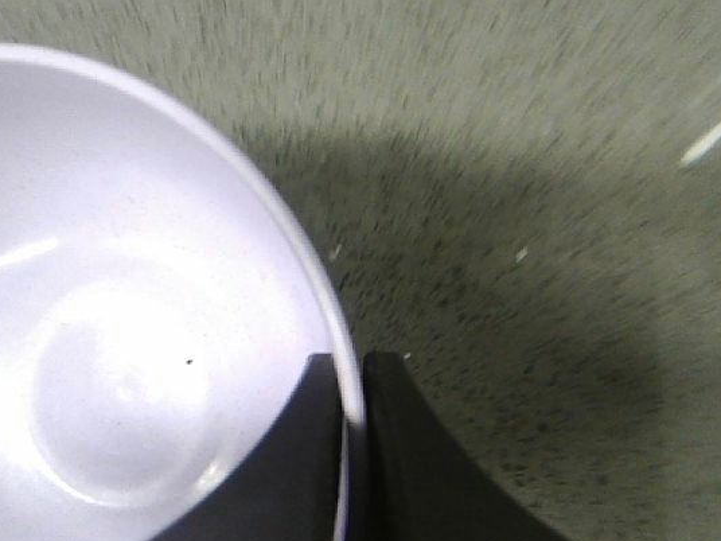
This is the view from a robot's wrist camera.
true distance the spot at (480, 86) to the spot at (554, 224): 7 centimeters.
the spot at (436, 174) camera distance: 27 centimeters.
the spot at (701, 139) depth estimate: 27 centimeters.
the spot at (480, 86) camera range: 28 centimeters.
